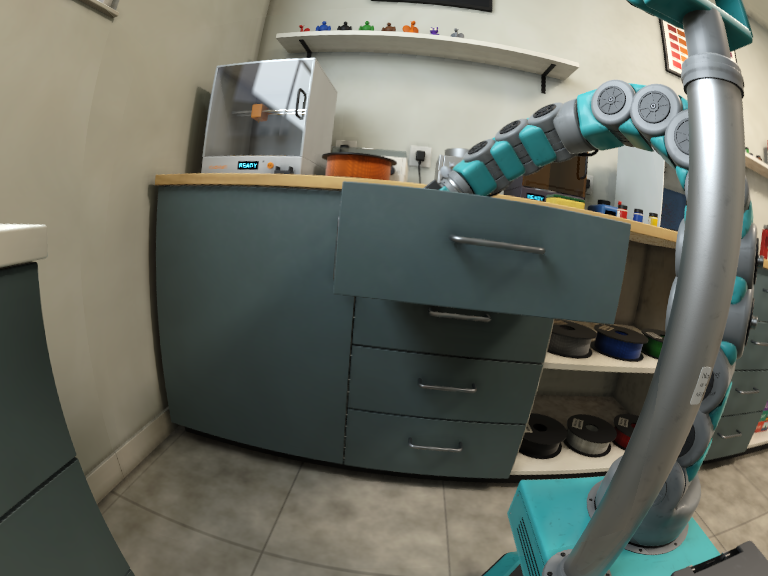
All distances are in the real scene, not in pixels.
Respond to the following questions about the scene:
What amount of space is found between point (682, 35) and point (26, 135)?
2556 millimetres

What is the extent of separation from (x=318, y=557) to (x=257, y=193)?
2.965ft

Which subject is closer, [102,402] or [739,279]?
[739,279]

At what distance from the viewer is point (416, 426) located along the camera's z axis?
90.9cm

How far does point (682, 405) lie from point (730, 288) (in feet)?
0.320

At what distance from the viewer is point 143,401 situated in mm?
899

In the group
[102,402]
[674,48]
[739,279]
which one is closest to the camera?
[739,279]

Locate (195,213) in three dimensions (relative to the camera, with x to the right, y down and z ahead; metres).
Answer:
(-0.502, -0.199, 0.847)

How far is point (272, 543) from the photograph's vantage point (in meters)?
0.692

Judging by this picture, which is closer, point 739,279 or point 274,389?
point 739,279

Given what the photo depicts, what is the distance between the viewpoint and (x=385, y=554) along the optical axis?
706mm

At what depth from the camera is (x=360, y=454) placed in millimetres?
942

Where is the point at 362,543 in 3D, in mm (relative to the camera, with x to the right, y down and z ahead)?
(-54, 641, 737)

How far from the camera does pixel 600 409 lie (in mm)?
1315

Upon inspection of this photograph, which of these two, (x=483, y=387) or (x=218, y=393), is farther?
(x=218, y=393)

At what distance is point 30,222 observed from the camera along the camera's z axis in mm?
463

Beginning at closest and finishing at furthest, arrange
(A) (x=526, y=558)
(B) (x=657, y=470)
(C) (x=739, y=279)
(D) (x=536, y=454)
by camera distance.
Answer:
(B) (x=657, y=470) < (C) (x=739, y=279) < (A) (x=526, y=558) < (D) (x=536, y=454)

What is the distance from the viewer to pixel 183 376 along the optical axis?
94.7 cm

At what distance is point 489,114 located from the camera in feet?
4.198

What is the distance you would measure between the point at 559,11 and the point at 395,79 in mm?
867

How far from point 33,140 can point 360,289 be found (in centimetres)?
74.5

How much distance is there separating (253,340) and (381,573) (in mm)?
676

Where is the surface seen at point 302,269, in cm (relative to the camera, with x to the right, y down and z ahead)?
(-19.8, -4.5, 85.1)
